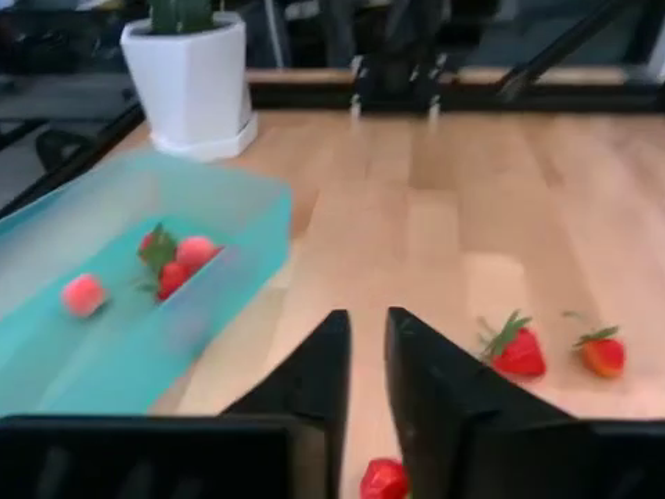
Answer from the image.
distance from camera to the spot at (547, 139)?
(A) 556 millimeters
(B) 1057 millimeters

A

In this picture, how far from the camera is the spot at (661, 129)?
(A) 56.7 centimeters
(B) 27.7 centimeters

A

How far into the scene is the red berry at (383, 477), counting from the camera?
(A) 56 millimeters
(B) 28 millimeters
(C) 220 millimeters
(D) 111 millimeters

C

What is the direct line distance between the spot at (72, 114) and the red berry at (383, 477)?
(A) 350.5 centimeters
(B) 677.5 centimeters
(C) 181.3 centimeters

A

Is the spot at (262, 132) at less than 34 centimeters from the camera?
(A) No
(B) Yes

A

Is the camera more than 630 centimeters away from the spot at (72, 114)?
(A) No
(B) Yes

A

